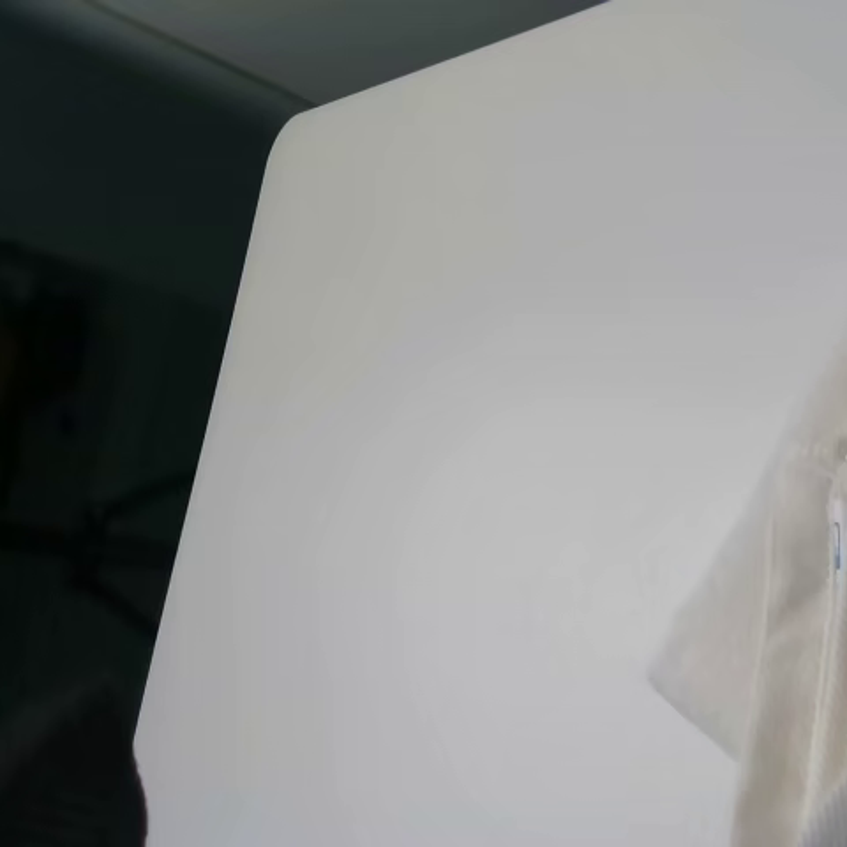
The left-right offset of the small label at 837,537 with respect to the end effector is 9 centimetres to the right.
Looking through the camera, the small label at 837,537 is about 29 centimetres away.
